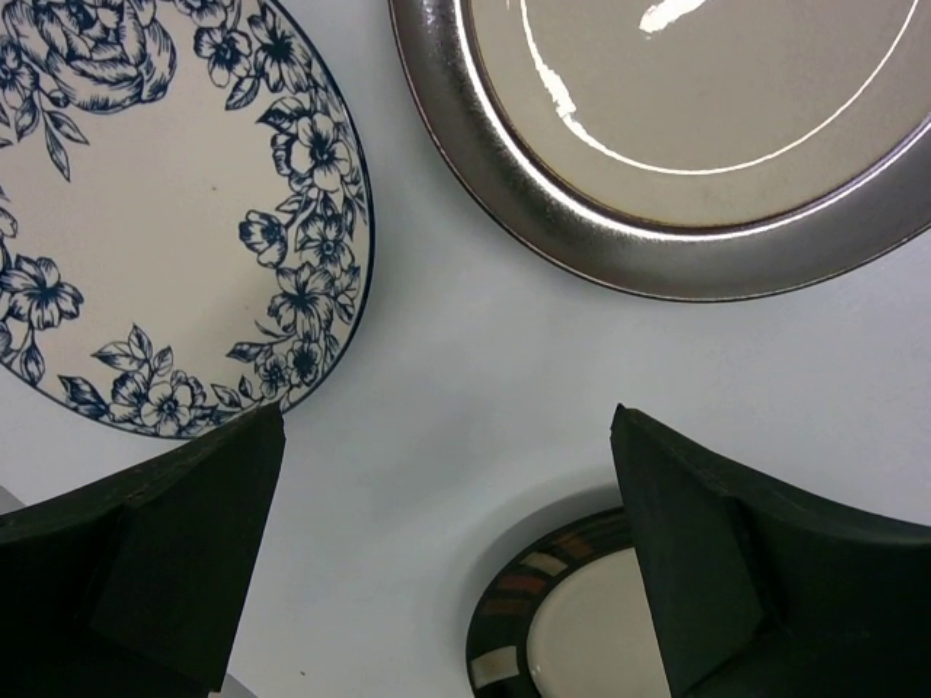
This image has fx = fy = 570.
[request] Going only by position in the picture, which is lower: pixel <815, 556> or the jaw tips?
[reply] Pixel <815, 556>.
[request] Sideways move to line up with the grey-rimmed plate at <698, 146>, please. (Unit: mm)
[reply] Right 96 mm.
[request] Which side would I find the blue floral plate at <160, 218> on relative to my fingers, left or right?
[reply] Left.
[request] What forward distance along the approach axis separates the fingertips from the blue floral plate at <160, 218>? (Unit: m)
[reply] Approx. 0.123 m.
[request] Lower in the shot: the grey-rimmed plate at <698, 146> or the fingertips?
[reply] The fingertips.
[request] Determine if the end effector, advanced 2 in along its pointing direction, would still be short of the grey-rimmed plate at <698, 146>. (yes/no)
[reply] Yes.
